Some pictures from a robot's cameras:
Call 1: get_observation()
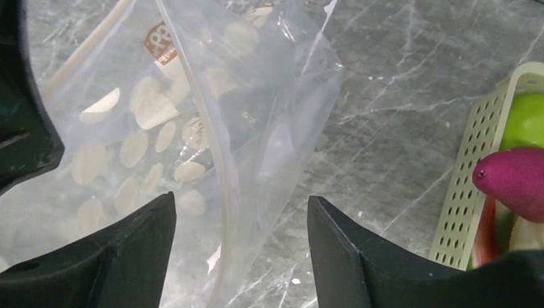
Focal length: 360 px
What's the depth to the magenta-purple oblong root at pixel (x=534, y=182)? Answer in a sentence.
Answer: The range from the camera to the magenta-purple oblong root at pixel (x=534, y=182) is 25.3 centimetres.
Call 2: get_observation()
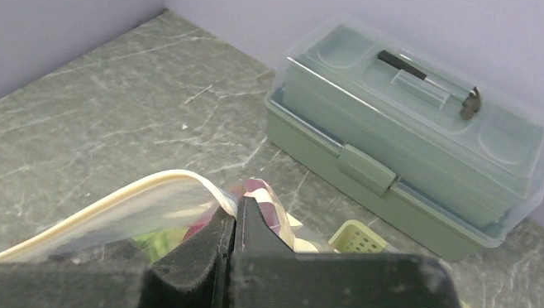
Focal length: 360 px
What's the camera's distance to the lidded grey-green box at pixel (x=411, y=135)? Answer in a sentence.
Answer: In this image, the depth of the lidded grey-green box at pixel (x=411, y=135) is roughly 51.8 centimetres.
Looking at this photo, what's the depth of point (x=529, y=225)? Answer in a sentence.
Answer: The camera is separated from point (x=529, y=225) by 68.6 centimetres.
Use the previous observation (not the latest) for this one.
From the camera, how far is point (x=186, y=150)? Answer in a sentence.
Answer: Point (x=186, y=150) appears at a camera distance of 38.5 centimetres.
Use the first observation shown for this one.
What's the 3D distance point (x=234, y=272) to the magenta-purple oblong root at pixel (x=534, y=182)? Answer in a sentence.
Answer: Measured point to point, point (x=234, y=272) and the magenta-purple oblong root at pixel (x=534, y=182) are 26.7 centimetres apart.
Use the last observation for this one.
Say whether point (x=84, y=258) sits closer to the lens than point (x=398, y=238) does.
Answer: Yes
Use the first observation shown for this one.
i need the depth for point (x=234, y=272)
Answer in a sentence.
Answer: Relative to the camera, point (x=234, y=272) sits at a depth of 36.7 centimetres.
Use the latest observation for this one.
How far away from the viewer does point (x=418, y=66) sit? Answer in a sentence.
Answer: Along the camera's viewing axis, point (x=418, y=66) is 57.9 centimetres out.
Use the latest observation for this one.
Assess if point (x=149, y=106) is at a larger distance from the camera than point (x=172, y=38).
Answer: No
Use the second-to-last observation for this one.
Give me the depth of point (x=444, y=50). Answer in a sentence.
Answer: The camera depth at point (x=444, y=50) is 39.5 centimetres.
